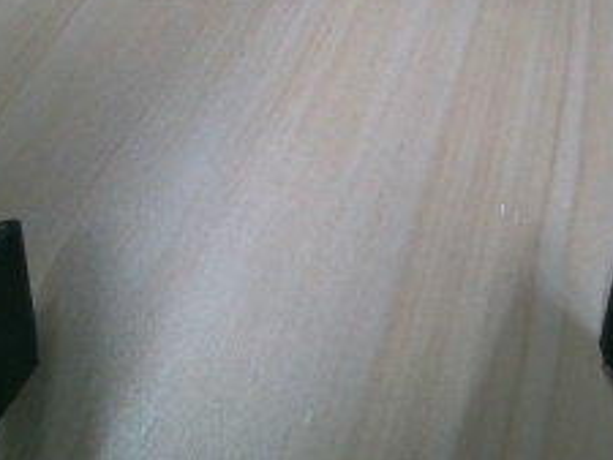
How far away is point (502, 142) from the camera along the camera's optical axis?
12.0cm

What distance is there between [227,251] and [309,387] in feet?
0.090

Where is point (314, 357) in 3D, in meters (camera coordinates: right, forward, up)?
(0.001, 0.099, -0.021)

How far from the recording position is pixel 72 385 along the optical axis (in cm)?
9.4

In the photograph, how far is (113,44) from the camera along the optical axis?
4.84 inches

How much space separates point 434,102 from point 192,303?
0.064 m

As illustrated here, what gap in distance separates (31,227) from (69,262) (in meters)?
0.011

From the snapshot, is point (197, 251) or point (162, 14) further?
point (162, 14)

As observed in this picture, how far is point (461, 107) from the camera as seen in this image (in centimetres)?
12.3

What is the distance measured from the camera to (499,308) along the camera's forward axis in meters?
0.106

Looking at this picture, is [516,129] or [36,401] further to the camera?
[516,129]

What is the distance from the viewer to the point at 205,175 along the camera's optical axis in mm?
112

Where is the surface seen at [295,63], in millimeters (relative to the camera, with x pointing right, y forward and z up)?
(-3, 124, 35)

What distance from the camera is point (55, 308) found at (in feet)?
0.324

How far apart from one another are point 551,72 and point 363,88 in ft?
0.133

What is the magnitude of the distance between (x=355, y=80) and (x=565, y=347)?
6.4 cm

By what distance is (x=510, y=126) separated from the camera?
0.399 ft

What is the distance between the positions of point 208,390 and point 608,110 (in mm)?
97

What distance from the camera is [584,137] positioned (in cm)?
12.2

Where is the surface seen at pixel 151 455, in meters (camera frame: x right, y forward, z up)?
(-0.024, 0.091, -0.035)

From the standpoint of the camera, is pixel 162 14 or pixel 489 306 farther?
pixel 162 14
